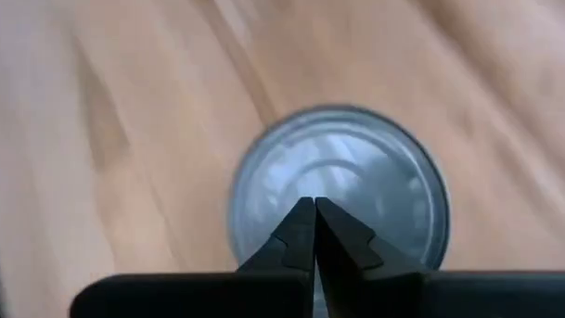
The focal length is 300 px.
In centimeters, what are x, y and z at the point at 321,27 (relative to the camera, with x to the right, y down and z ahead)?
(2.2, -7.5, 17.0)

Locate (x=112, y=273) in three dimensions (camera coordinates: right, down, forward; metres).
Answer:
(-0.105, 0.071, 0.187)

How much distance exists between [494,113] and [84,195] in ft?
0.81

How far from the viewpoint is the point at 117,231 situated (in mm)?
191

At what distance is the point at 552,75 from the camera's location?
13.0 cm

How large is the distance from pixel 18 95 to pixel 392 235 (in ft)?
0.98

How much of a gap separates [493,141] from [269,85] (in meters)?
0.12

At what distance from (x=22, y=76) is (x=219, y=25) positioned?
0.18m

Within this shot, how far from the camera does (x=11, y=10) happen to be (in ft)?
0.88

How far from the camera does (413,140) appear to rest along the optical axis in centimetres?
14.3

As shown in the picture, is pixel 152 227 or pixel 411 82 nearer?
pixel 411 82

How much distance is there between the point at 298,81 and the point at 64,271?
7.69 inches

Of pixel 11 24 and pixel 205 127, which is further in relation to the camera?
pixel 11 24

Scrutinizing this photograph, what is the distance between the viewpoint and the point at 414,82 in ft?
0.49

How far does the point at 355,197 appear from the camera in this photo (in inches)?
5.77

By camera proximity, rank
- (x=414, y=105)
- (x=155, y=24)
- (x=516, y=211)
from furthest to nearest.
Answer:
(x=155, y=24)
(x=414, y=105)
(x=516, y=211)

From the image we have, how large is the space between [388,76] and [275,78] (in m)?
0.06

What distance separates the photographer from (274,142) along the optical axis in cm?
16.5

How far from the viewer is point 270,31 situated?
0.591 ft

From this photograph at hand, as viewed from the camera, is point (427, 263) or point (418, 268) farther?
point (427, 263)

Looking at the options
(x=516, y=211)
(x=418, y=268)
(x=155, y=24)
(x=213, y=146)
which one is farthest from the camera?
(x=155, y=24)

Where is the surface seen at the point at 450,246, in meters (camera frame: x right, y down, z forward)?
(0.075, 0.039, 0.132)

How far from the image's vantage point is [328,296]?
84 mm
